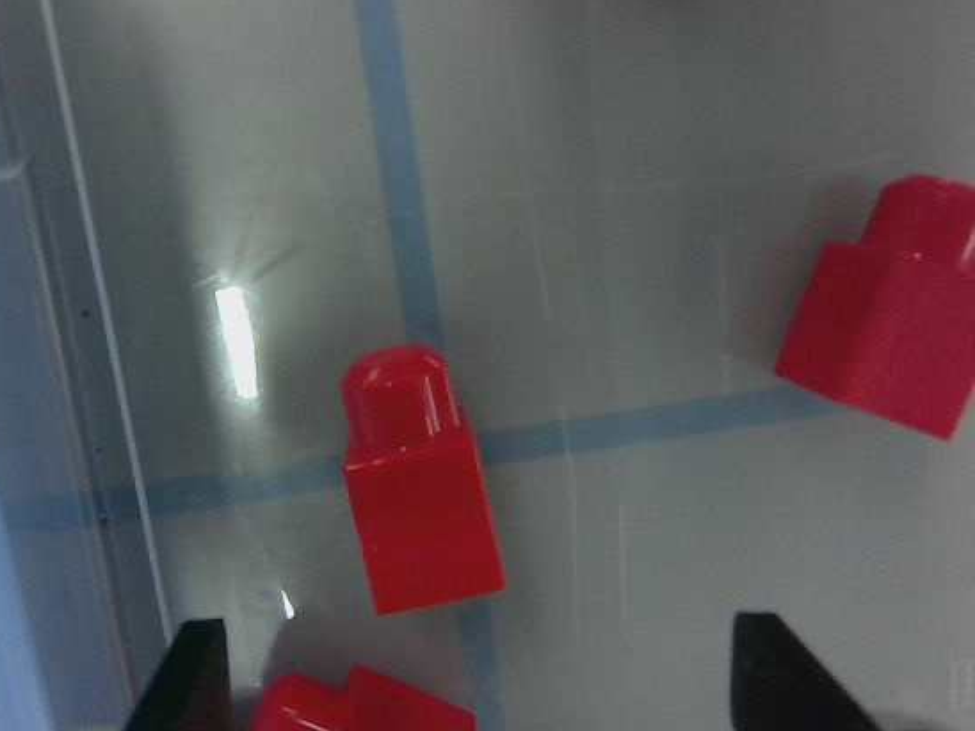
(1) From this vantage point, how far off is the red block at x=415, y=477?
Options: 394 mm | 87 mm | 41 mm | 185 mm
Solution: 185 mm
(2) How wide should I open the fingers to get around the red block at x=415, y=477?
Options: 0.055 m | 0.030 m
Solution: 0.030 m
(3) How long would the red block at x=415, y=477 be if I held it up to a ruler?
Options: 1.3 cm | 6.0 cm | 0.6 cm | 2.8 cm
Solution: 6.0 cm
